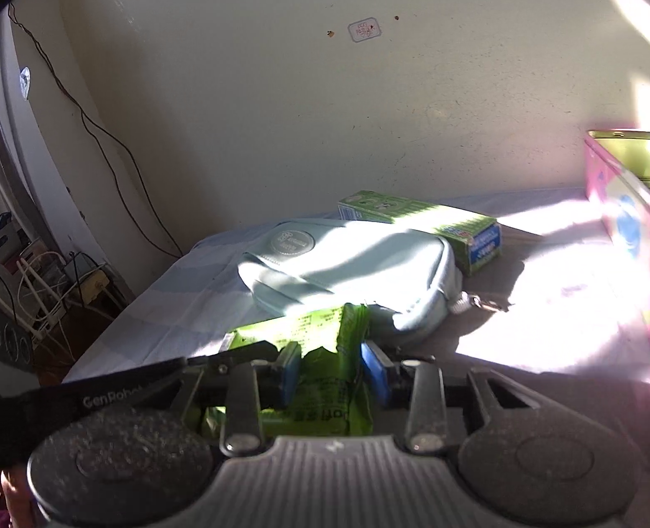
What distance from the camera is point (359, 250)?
0.237 m

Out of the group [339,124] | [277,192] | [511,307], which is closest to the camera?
[511,307]

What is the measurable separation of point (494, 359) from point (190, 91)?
500 mm

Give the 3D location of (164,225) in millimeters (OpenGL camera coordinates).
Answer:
(-351, 86, -615)

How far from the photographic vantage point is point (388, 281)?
0.629 ft

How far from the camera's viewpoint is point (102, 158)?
50.8cm

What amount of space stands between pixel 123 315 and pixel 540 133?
0.607 metres

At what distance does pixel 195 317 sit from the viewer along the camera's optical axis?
31.7 cm

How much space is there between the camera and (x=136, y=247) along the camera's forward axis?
1.935 ft

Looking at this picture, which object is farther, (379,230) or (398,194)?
(398,194)

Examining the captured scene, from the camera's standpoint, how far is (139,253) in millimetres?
596

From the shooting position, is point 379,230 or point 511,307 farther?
point 379,230

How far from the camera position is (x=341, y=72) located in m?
0.306

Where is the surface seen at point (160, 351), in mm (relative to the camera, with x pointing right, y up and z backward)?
(-175, -90, -287)

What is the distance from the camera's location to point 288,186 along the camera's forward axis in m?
0.439

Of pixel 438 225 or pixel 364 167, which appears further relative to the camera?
pixel 364 167

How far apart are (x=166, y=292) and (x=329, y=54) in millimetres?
383

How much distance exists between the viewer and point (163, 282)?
1.488 ft

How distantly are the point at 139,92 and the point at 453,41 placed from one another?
50.5cm

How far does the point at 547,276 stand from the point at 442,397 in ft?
0.518

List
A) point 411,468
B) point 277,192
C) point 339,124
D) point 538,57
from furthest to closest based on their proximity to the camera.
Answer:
point 277,192
point 339,124
point 538,57
point 411,468

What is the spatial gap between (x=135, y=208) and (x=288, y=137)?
0.415 m

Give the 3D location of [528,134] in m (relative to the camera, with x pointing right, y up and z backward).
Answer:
(0.216, 0.141, -0.260)
